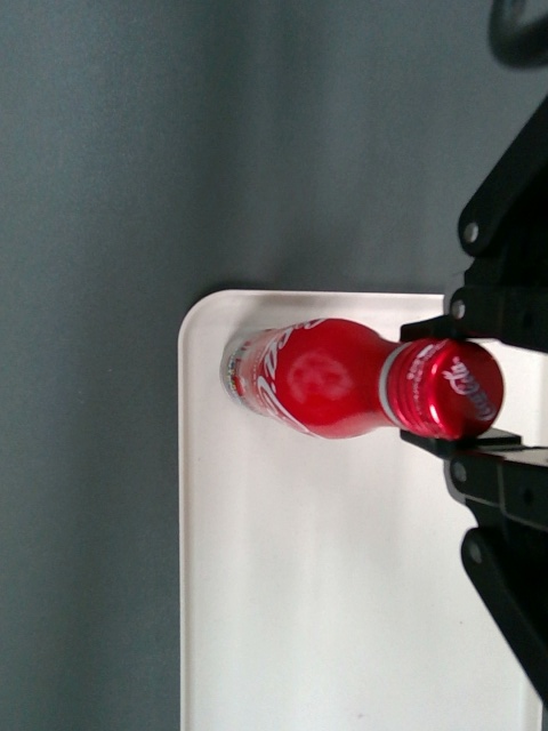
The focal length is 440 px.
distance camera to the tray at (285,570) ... 0.307 meters
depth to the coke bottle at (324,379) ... 0.155 meters
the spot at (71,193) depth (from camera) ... 0.277 meters
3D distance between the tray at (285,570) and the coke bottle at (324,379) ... 0.207 meters
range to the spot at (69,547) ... 0.289 meters
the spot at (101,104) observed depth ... 0.276 meters
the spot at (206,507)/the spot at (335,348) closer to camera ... the spot at (335,348)
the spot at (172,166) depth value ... 0.284 meters
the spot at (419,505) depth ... 0.317 meters
